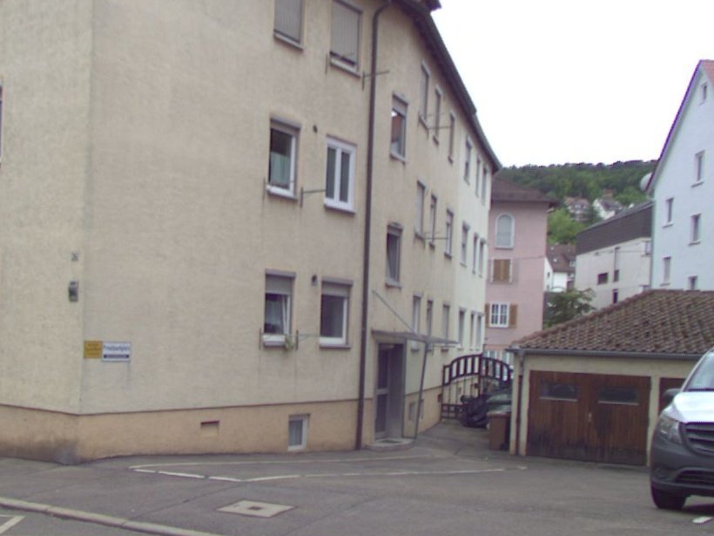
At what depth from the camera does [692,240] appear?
43749 millimetres

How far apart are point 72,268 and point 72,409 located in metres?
2.07

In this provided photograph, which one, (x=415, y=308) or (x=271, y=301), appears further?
(x=415, y=308)

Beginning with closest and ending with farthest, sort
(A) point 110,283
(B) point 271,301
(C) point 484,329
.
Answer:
(A) point 110,283, (B) point 271,301, (C) point 484,329

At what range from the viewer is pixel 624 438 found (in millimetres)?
20505

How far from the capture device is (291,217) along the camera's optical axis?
16.9m

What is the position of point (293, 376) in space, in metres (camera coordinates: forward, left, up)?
(16.88, 1.25, -2.05)

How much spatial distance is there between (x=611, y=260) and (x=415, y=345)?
44.5m

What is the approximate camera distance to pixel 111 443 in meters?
12.8

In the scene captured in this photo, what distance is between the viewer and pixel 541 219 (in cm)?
5884

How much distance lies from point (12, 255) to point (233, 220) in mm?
3925

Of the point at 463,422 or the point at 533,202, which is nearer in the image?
the point at 463,422

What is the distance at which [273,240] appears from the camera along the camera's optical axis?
1641cm

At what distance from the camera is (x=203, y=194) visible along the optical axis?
48.5 ft

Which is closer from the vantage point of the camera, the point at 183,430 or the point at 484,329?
the point at 183,430

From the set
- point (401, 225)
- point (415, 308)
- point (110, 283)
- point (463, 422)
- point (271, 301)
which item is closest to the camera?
point (110, 283)

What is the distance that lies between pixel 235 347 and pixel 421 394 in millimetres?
6816

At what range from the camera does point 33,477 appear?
1160 cm

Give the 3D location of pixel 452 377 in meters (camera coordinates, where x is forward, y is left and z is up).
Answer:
(26.73, -2.80, -3.23)

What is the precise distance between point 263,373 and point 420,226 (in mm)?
8342

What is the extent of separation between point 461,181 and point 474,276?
4.98 m

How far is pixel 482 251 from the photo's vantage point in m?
36.1

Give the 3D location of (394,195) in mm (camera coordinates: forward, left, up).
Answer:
(20279, -793, 1557)
